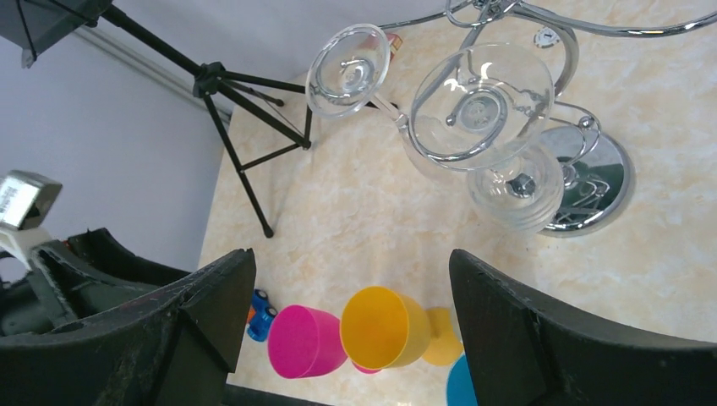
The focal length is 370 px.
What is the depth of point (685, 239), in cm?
38.1
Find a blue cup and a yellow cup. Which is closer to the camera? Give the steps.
Blue cup: pixel (459, 385), depth ≈ 31.3 cm
Yellow cup: pixel (384, 319), depth ≈ 39.8 cm
Comparison: 31.3 < 39.8
Answer: blue cup
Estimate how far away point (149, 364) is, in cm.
7.4
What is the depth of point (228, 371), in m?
0.12
